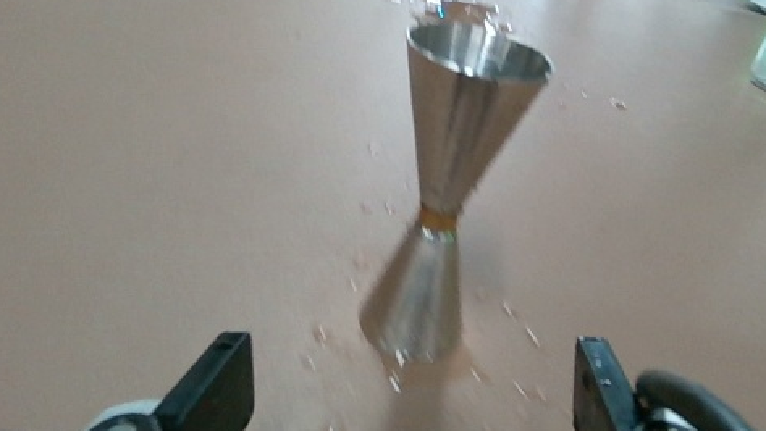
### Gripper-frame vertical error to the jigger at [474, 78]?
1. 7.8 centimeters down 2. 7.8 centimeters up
2

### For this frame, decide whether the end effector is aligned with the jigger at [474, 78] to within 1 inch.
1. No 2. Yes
1

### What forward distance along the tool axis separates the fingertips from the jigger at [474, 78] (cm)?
1.9 centimeters.

